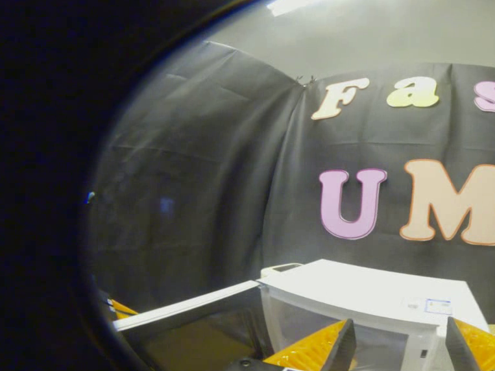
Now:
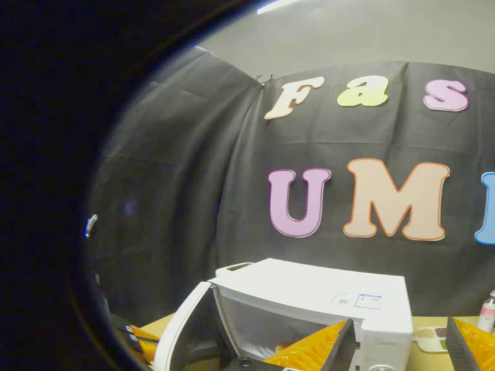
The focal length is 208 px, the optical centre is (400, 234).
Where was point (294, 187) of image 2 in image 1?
[347, 188]
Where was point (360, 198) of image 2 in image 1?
[418, 200]
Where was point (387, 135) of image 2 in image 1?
[443, 136]
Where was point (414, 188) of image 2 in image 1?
[473, 190]
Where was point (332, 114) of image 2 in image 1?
[383, 114]
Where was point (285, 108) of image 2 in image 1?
[332, 109]
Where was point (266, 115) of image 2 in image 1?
[313, 116]
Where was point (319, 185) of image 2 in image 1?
[374, 186]
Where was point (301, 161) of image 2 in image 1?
[355, 162]
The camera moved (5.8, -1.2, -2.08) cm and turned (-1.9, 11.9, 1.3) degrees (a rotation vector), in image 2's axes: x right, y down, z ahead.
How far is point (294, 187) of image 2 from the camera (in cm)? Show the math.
Match in image 1: (347, 188)
Lens distortion: too large to triangulate
Depth ≈ 74.4 cm
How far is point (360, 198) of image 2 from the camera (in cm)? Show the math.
Match in image 1: (418, 200)
Lens distortion: too large to triangulate
Depth ≈ 74.4 cm
